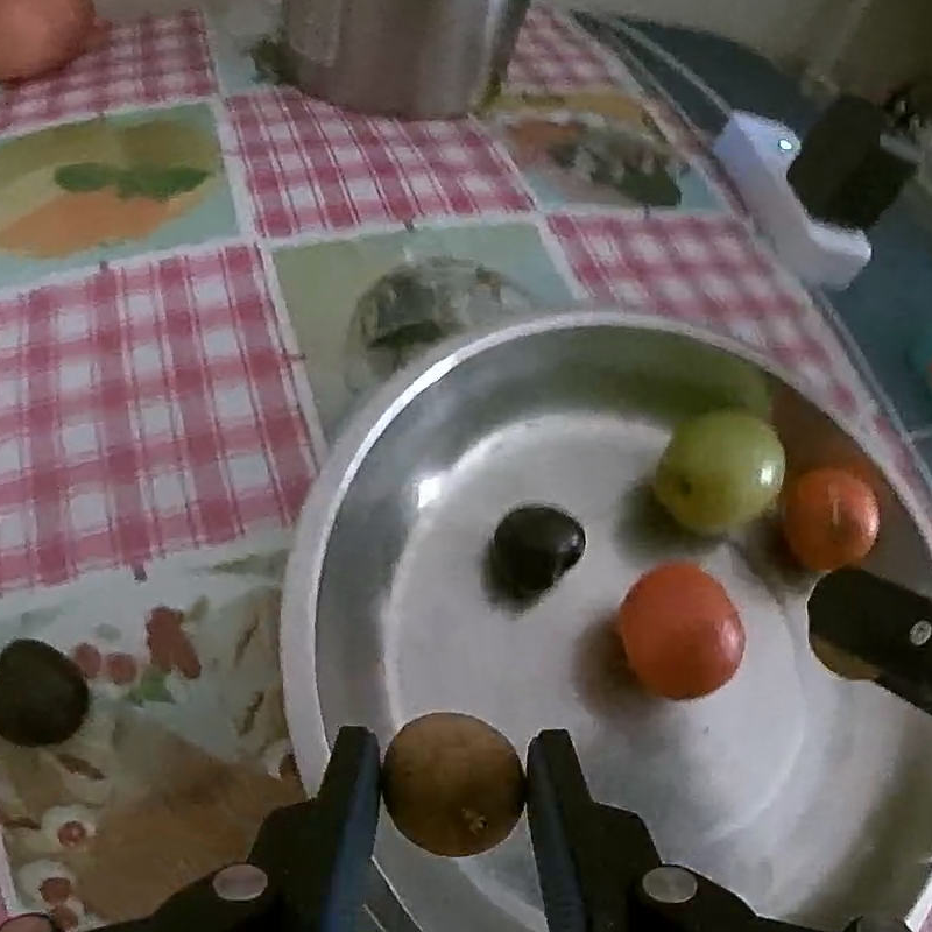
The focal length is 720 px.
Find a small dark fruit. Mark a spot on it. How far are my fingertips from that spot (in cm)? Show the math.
Where the fingertips would meet: pixel (443, 744), depth: about 13.1 cm
Small dark fruit: pixel (538, 545), depth: about 20.8 cm
Forward = object depth - fingertip depth = 20.8 - 13.1 = 7.7 cm
Right of the fingertips: about 2.8 cm
Down from the fingertips: about -3.8 cm
Total distance = sqrt(forward^2 + right^2 + down^2) = sqrt(7.7^2 + 2.8^2 + (-3.8)^2) = 9.0 cm
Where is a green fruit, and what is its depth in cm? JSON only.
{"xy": [720, 472], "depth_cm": 21.6}
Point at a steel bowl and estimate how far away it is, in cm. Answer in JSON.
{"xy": [797, 788], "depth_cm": 21.3}
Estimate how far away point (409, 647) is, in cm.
20.6
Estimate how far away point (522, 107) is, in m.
0.341
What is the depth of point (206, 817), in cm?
17.8
